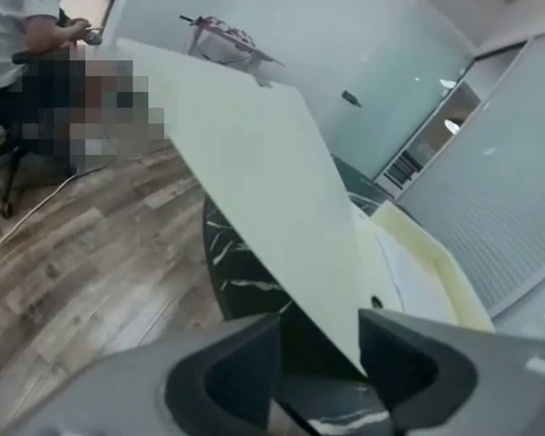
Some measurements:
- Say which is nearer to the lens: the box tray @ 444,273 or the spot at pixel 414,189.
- The box tray @ 444,273
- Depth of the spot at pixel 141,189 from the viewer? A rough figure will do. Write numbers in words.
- One hundred three centimetres
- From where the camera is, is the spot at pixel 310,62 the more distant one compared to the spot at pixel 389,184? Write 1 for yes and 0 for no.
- 0
